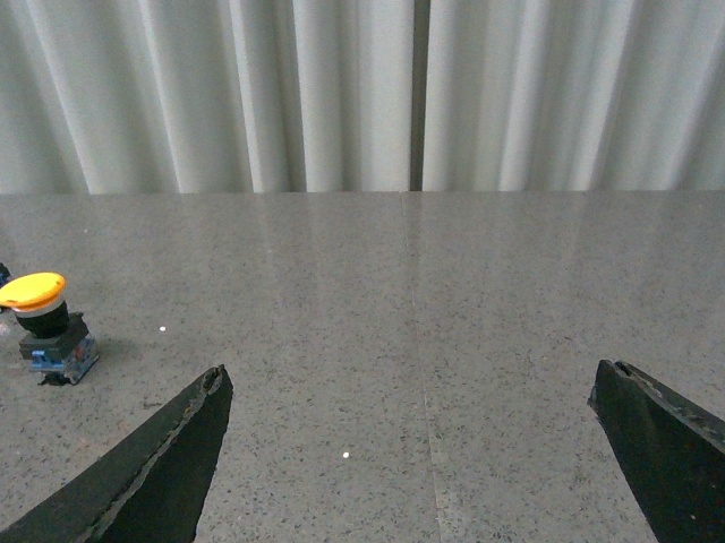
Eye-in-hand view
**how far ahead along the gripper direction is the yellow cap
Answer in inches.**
6.8

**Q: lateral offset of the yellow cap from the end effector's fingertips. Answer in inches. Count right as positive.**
-9.0

